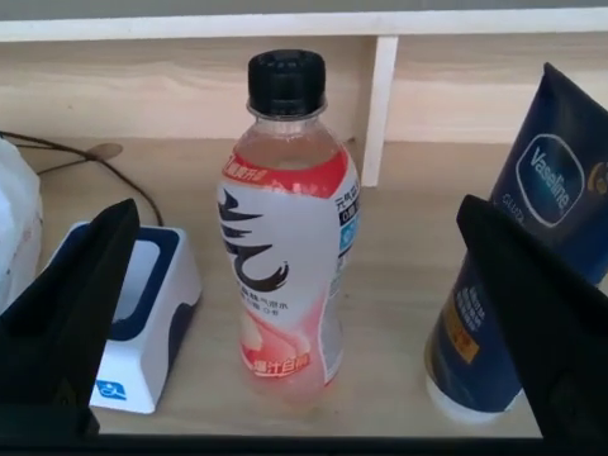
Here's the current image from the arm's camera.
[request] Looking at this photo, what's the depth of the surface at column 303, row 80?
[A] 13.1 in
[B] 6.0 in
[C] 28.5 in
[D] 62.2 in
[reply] [B] 6.0 in
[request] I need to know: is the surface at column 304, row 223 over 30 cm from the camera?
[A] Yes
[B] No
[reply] [B] No
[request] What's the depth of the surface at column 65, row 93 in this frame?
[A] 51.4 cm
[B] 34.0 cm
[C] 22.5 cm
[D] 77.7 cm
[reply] [A] 51.4 cm
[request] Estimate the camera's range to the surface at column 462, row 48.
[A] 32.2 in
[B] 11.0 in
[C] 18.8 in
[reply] [C] 18.8 in
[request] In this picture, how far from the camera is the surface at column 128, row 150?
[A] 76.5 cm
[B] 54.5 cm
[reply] [B] 54.5 cm
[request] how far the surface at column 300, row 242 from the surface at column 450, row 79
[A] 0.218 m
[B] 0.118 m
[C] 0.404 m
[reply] [C] 0.404 m
